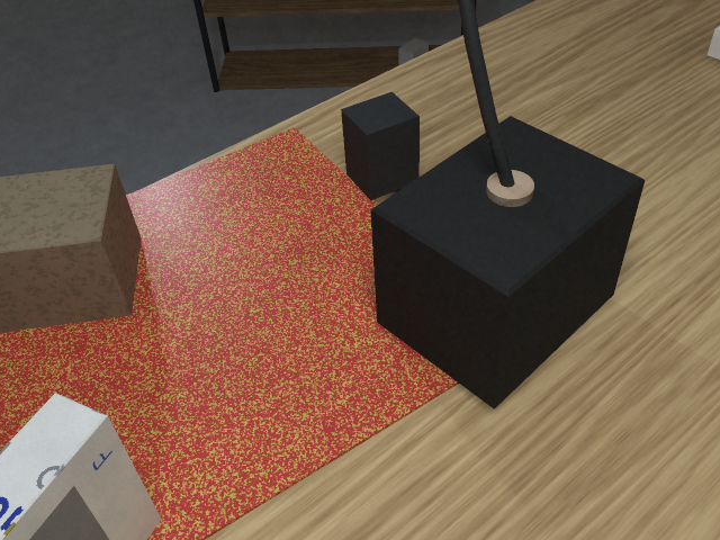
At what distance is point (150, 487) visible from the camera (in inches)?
14.86

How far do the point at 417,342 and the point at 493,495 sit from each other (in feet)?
0.311

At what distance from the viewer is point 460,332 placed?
0.380 m

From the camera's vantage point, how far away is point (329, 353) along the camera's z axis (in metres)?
0.432

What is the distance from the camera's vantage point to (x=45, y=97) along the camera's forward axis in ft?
7.425

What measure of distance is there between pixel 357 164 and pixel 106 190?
6.68 inches

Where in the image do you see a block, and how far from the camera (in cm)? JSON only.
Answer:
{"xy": [381, 144], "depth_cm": 49.9}

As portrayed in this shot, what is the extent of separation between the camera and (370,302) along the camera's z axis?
0.459 metres

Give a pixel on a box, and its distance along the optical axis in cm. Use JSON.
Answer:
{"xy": [47, 249], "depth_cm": 41.6}

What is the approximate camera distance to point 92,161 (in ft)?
6.619

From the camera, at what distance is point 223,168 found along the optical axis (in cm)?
56.4

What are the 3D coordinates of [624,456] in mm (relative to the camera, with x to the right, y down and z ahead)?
(136, 95, 376)

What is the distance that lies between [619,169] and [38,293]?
0.335 meters

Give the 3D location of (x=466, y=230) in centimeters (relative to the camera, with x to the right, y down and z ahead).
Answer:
(5.2, -2.0, 36.4)

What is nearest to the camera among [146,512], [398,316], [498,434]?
[146,512]

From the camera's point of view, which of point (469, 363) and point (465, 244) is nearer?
point (465, 244)

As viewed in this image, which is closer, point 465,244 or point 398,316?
point 465,244

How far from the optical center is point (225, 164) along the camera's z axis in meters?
0.567

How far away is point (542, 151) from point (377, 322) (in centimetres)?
13.7
